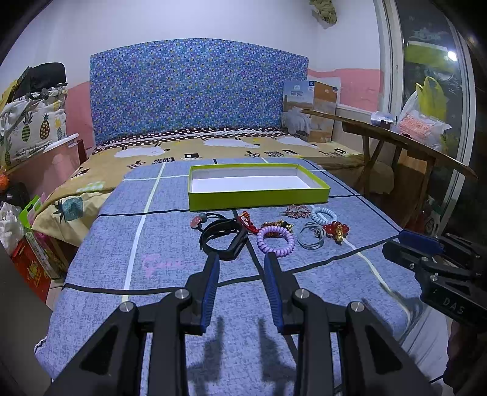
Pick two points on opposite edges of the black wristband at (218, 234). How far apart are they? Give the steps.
Physical span ≈ 5.7 cm
Opposite edges: (205, 227), (241, 249)
Span in the image = √((241 - 205)² + (249 - 227)²) = 42 px
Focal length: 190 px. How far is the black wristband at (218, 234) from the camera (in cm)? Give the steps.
Depth = focal length · physical span / span in the image = 190 · 5.7 / 42 = 25.8 cm
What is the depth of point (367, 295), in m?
0.17
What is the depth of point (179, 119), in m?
1.34
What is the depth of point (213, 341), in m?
0.13
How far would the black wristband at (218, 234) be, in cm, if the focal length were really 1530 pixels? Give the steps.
Depth = focal length · physical span / span in the image = 1530 · 5.7 / 42 = 207.6 cm
